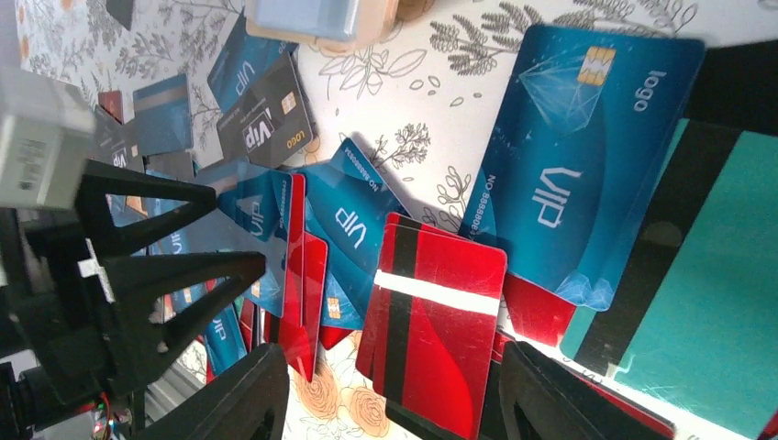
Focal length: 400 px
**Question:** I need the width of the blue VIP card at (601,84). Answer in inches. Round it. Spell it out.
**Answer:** Two inches

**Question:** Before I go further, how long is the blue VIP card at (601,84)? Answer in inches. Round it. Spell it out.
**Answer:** Three inches

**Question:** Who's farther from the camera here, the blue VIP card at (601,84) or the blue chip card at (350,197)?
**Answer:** The blue chip card

